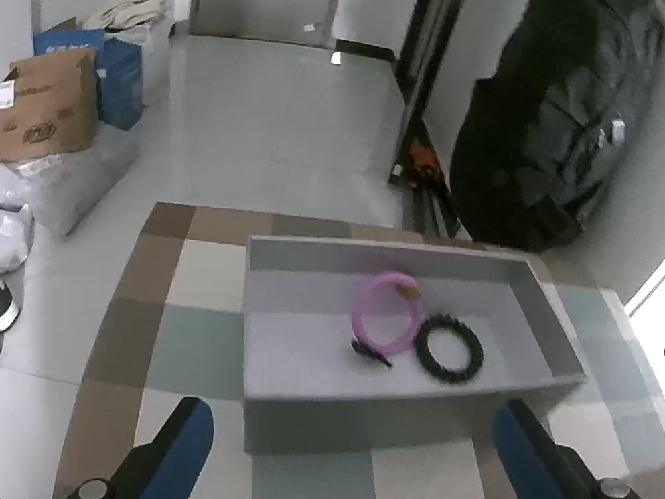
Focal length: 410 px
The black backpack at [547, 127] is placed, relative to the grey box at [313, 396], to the right in this shot.
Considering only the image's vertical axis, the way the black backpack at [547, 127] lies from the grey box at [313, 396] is up.
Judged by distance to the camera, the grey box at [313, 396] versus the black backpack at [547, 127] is closer.
